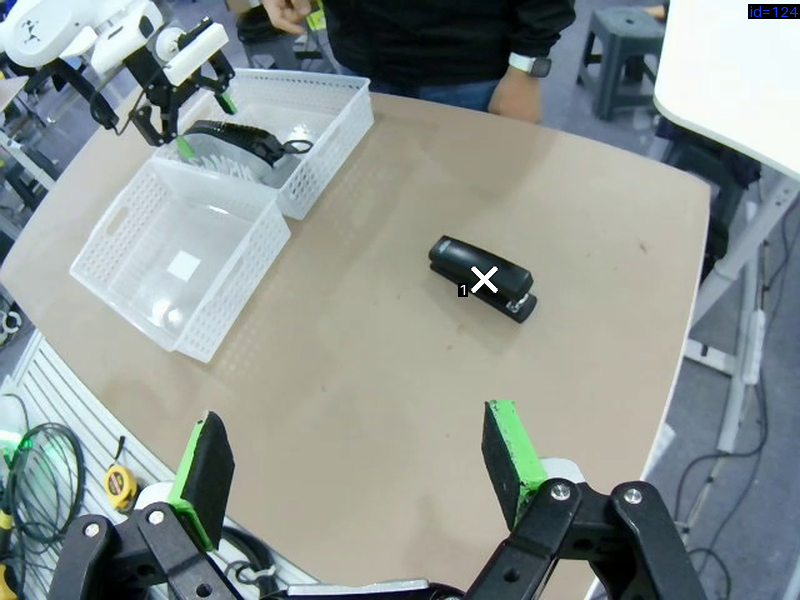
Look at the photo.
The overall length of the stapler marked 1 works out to 11.9 cm.
